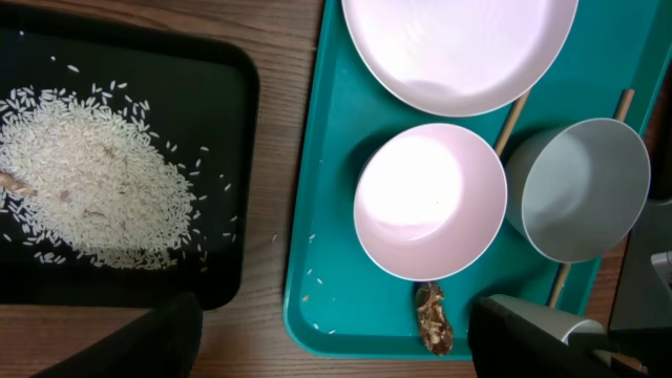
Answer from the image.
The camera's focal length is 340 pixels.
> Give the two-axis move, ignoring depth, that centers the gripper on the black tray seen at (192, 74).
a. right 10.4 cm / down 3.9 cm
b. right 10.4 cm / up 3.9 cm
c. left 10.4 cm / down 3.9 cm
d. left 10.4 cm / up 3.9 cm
d
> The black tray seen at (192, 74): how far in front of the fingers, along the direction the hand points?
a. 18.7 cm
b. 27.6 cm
a
